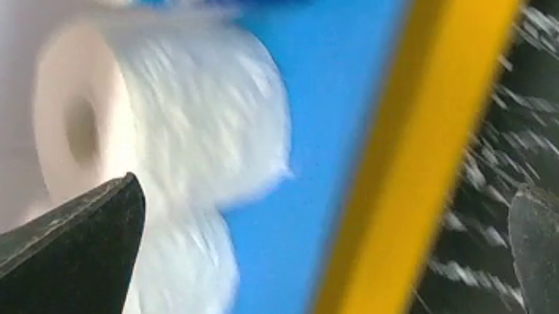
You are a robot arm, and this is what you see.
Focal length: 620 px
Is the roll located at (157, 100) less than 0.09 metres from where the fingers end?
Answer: Nope
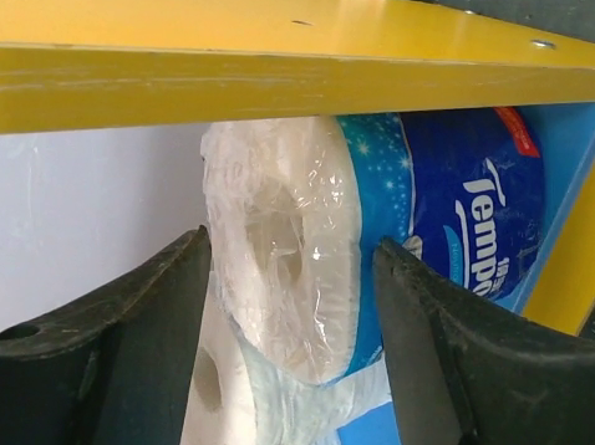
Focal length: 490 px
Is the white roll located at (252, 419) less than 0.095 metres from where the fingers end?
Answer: Nope
